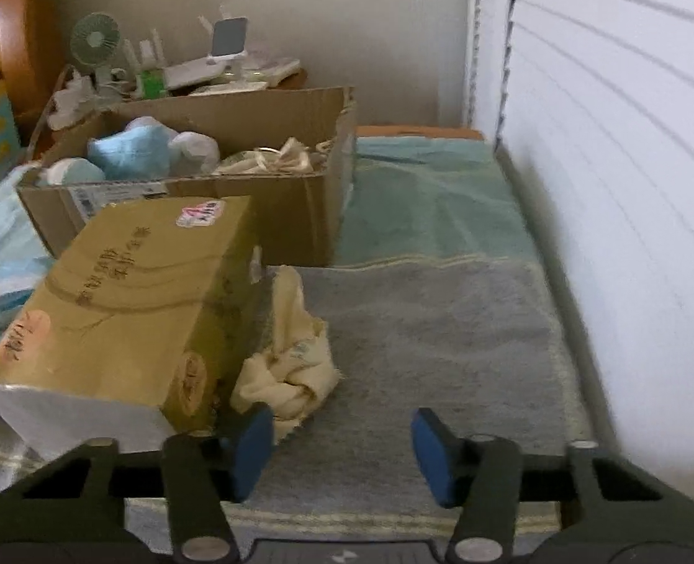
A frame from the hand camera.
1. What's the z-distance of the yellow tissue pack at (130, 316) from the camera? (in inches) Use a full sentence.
The distance from the camera to the yellow tissue pack at (130, 316) is 6.4 inches.
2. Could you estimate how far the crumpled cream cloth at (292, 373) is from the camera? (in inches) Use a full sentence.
Seen from the camera, the crumpled cream cloth at (292, 373) lies at a depth of 7.4 inches.
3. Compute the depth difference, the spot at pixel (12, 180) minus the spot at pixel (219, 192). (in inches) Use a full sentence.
Depth-wise, the spot at pixel (12, 180) exceeds the spot at pixel (219, 192) by 8.3 inches.
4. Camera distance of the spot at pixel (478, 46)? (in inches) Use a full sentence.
Looking through the camera, the spot at pixel (478, 46) is about 29.5 inches away.
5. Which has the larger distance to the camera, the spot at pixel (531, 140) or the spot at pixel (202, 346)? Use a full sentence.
Of the spot at pixel (531, 140) and the spot at pixel (202, 346), the one with the larger depth is the spot at pixel (531, 140).
